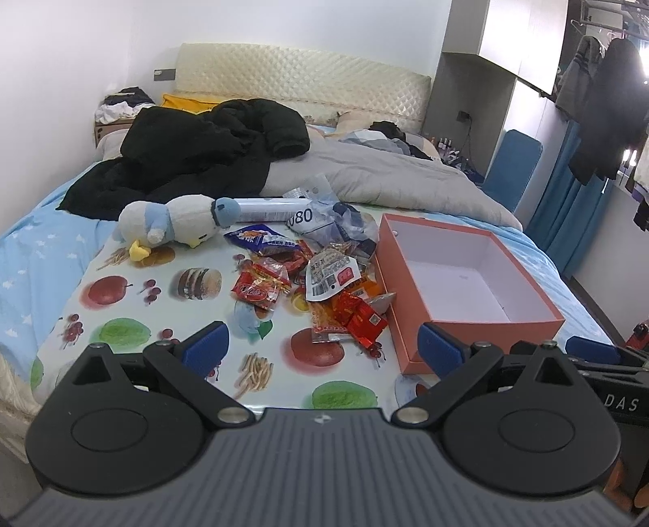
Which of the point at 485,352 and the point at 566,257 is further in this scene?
the point at 566,257

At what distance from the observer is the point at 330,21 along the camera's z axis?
1.65 meters

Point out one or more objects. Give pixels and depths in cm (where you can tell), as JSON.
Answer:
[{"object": "grey quilt", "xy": [377, 170], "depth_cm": 105.4}, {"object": "cream quilted headboard", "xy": [304, 81], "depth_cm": 180.7}, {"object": "light-blue sheet", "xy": [37, 264]}]

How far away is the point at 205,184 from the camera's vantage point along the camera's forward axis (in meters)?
0.75

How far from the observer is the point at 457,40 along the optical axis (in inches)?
61.30

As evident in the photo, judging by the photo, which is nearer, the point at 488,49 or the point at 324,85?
the point at 488,49

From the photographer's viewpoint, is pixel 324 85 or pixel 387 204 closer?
pixel 387 204

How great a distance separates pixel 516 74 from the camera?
4.783ft

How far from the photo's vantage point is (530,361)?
75 millimetres

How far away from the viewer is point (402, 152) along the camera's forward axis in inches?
56.88

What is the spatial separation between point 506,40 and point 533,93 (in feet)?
1.52

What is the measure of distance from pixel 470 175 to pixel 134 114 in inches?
91.66

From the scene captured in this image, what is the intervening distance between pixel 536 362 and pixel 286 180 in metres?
0.86

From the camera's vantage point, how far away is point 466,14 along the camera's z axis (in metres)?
1.40

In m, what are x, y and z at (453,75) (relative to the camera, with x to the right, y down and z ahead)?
(0.981, -1.370, 1.859)

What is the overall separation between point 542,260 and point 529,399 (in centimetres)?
113.2

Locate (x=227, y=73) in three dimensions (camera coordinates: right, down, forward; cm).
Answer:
(-64.5, -121.4, 168.5)

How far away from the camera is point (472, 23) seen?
137.0cm
